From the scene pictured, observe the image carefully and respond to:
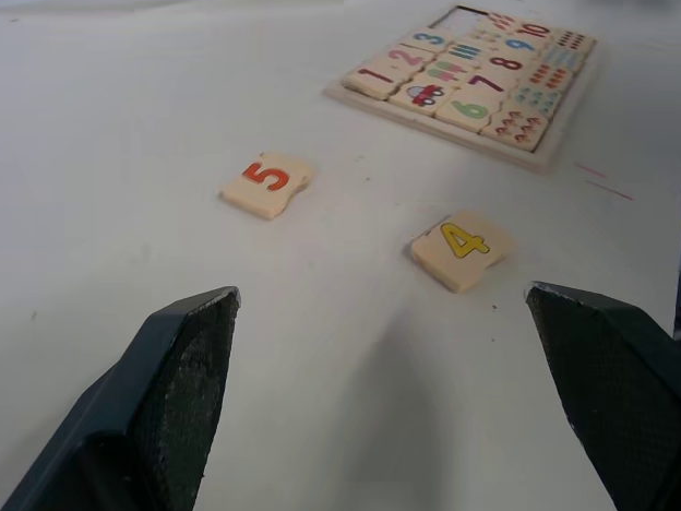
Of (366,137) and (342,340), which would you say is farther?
(366,137)

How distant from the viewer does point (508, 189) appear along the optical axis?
199mm

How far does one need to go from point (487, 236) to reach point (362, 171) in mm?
65

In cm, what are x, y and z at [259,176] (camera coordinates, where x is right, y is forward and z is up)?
(-3.6, 19.0, 3.5)

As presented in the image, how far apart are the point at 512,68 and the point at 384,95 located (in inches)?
3.89

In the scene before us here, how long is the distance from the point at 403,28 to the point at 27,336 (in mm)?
314

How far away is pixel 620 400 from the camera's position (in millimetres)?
69

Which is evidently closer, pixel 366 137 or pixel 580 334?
pixel 580 334

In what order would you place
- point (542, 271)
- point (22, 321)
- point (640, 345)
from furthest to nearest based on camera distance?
point (542, 271) > point (22, 321) > point (640, 345)

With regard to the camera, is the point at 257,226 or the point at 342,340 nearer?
the point at 342,340

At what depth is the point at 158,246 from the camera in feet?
0.535

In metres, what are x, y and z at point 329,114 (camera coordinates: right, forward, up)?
(-0.006, 0.235, 0.077)

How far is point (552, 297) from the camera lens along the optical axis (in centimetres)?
9.1

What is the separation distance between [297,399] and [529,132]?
183 millimetres

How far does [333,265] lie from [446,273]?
4.2cm

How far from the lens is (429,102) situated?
238mm

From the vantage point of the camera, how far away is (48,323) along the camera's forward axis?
5.41 inches

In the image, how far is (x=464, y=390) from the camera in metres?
0.129

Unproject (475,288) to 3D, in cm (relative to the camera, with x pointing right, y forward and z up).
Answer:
(5.0, 15.8, -1.2)

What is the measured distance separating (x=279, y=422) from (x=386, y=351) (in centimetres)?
4.0

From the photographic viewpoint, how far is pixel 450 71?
0.873ft

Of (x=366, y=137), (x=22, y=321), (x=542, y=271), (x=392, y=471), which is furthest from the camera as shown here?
(x=366, y=137)

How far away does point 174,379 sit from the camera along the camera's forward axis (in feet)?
0.216
